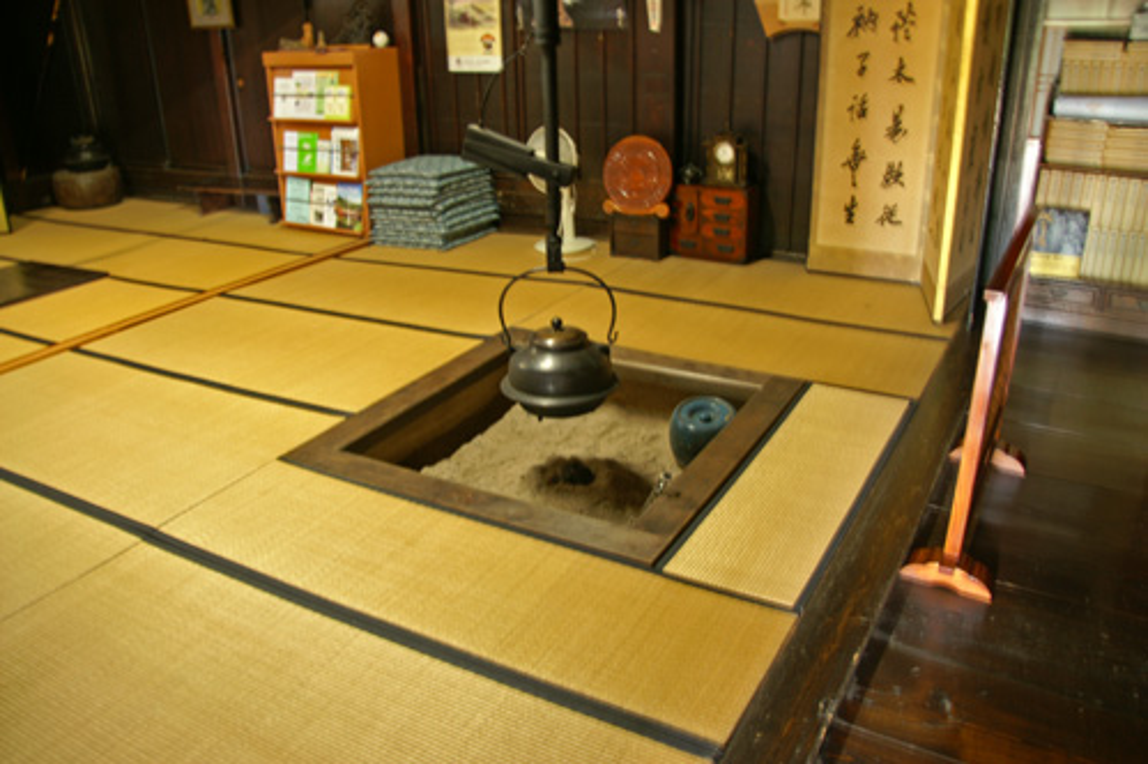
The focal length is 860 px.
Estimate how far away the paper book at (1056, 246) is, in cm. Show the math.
Opposite edges: (1063, 206), (1054, 278)
True span ≈ 32.4 cm
Span in pixels = sqrt((1063 - 1054)^2 + (278 - 206)^2) = 73 px
Depth = focal length * true span / span in pixels = 860 * 32.4 / 73 = 381.7 cm
